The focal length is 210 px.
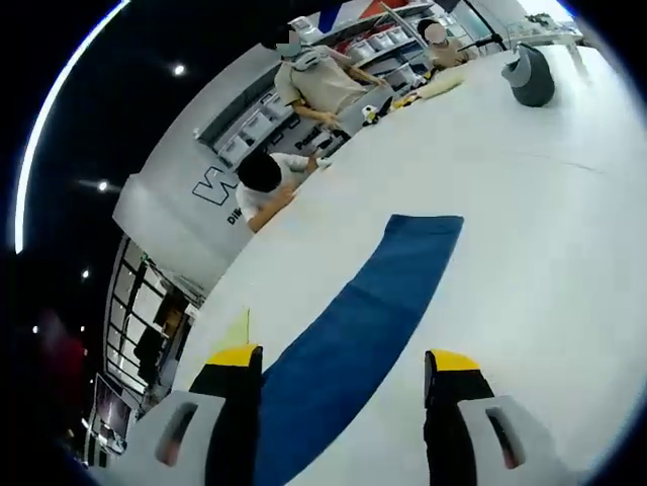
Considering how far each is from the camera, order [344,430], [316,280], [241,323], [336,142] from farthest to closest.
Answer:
[336,142], [241,323], [316,280], [344,430]

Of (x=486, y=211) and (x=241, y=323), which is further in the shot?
(x=241, y=323)

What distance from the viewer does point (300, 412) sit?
15.7 centimetres

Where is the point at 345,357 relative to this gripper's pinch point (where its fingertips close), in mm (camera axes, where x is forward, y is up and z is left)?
(45, -37, 3)

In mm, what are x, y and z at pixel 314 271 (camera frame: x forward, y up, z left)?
(323, -29, 31)

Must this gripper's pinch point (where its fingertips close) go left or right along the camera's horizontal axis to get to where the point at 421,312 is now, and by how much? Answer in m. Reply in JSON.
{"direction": "right", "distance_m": 0.054}

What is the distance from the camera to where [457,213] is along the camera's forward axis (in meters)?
0.184

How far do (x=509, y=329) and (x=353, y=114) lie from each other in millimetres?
1218

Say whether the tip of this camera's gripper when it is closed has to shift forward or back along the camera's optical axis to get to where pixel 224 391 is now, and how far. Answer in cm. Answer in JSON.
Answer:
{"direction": "back", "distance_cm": 6.6}

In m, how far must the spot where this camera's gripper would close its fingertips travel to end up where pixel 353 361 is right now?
0.051

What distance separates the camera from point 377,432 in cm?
10.3

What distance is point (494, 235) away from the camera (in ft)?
0.448

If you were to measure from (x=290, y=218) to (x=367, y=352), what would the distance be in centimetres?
61.5

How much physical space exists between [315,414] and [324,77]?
56.53 inches

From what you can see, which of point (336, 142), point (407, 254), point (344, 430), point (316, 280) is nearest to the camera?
point (344, 430)

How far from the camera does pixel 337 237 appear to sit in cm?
34.7

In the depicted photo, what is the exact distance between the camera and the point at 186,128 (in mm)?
1997

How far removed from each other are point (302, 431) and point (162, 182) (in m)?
3.235

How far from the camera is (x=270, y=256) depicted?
0.573m

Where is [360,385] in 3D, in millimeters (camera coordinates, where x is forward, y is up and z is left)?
(142, -102, -19)

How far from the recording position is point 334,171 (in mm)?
722

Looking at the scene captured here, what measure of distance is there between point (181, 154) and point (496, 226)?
10.581ft

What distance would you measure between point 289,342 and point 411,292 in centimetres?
16.4

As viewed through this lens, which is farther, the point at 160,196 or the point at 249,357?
the point at 160,196

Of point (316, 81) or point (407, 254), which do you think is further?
point (316, 81)

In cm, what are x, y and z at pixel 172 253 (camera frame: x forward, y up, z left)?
(231.7, -0.9, 224.8)

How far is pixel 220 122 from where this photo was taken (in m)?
1.798
